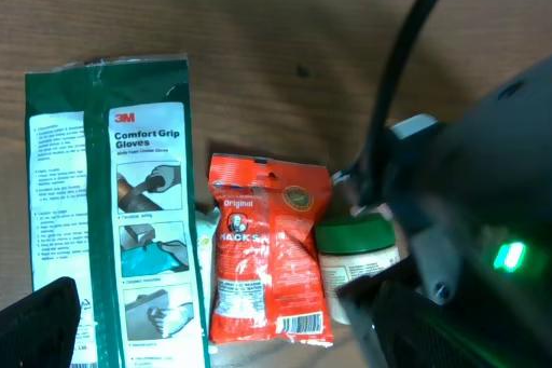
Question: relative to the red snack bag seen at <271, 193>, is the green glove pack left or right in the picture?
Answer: Left.

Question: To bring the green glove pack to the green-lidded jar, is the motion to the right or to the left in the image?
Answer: Right.

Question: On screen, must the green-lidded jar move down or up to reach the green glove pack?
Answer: Up.

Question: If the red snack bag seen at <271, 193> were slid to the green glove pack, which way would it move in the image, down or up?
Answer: Up.

